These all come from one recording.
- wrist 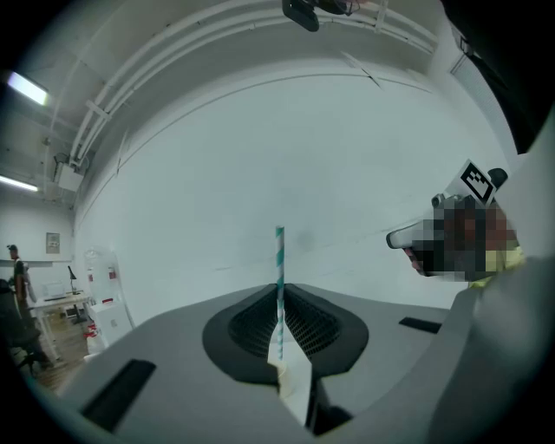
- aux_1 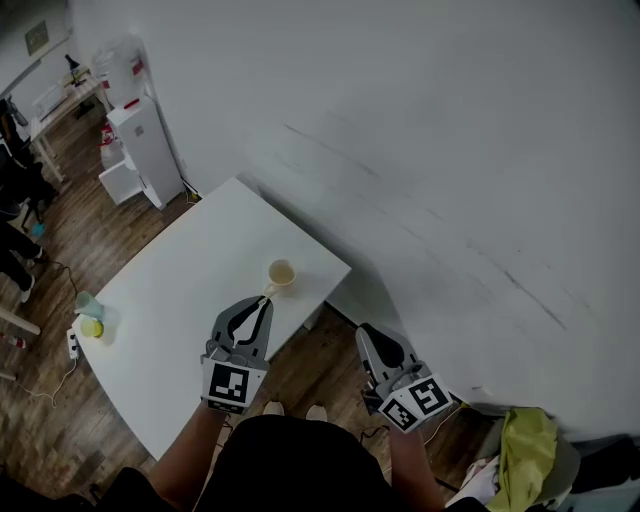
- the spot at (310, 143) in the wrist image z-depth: 21.4 inches
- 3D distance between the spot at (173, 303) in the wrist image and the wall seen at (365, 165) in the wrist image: 48.2 inches
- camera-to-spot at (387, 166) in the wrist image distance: 19.3 inches
